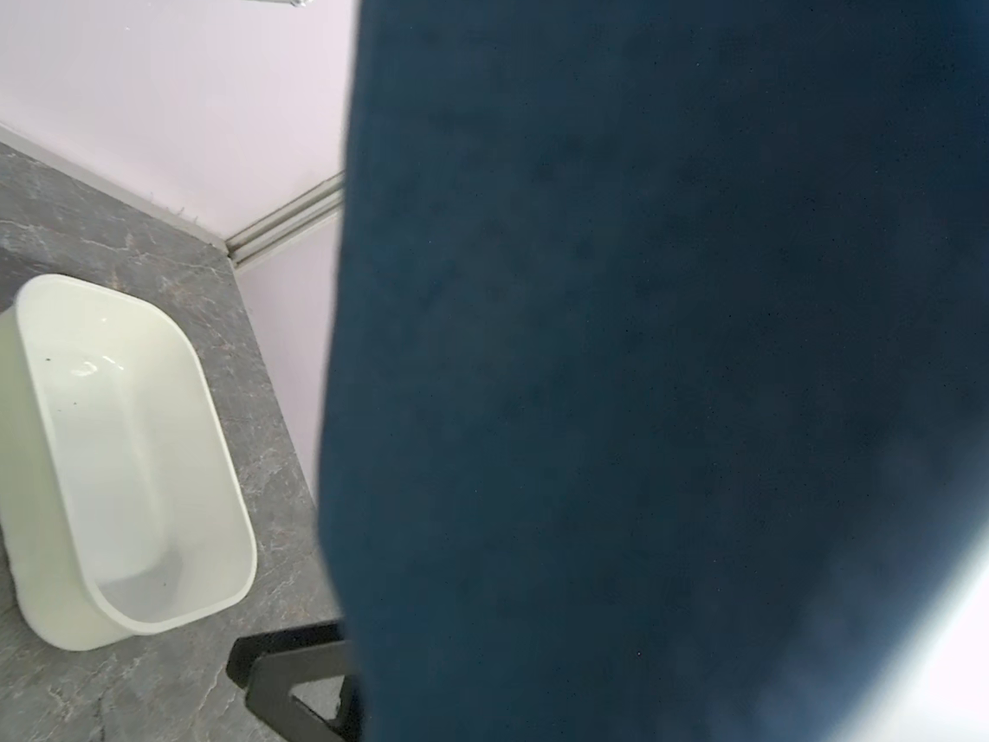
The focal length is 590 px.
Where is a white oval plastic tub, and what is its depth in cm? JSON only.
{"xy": [116, 490], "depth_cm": 46.3}
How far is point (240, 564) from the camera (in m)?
0.474
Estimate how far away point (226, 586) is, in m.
0.456
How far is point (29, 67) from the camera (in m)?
0.498
